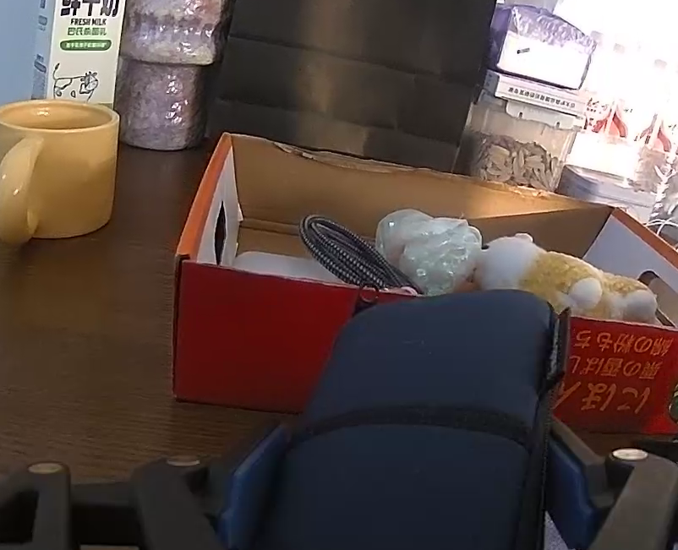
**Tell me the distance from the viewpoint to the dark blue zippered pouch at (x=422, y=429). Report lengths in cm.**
11.6 cm

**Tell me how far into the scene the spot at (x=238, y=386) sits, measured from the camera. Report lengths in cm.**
27.8 cm

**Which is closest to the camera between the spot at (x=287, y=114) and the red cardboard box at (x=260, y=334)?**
The red cardboard box at (x=260, y=334)

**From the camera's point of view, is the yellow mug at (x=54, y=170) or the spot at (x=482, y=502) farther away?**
The yellow mug at (x=54, y=170)

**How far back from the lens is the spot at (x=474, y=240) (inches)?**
16.1 in

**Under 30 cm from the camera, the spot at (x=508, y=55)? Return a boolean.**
False

